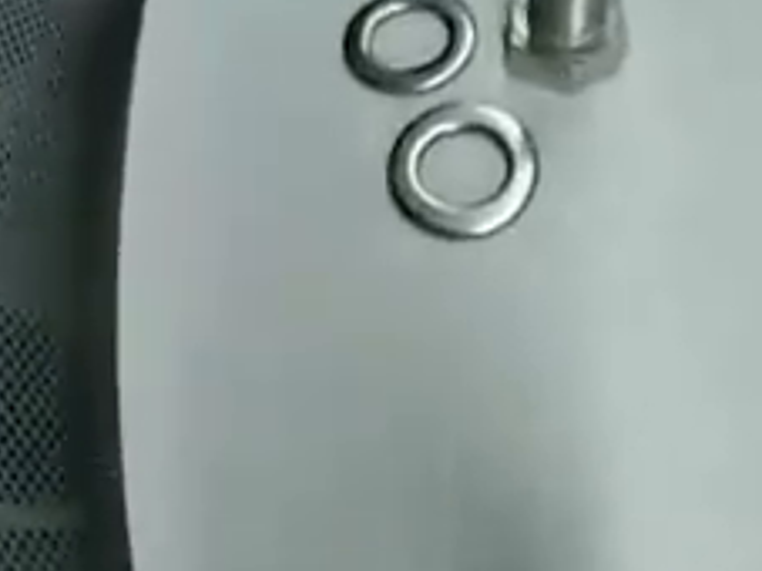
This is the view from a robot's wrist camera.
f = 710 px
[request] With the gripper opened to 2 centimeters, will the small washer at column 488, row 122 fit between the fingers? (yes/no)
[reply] No
